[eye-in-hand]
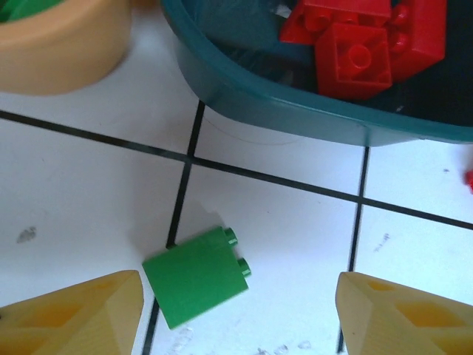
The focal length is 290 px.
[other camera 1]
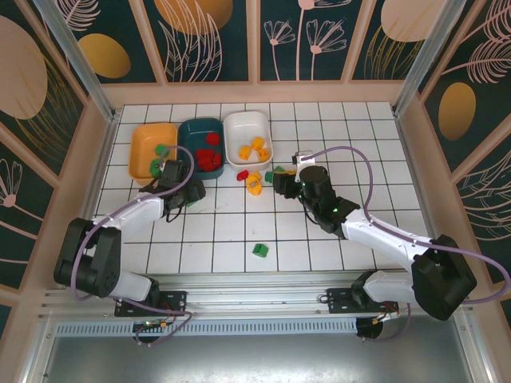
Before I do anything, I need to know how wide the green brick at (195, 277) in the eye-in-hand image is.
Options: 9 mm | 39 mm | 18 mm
39 mm
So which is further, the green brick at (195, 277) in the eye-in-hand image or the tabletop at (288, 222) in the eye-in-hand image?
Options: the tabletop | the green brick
the tabletop
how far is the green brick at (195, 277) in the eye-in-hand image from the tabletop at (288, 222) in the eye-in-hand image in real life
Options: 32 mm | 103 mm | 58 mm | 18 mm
58 mm
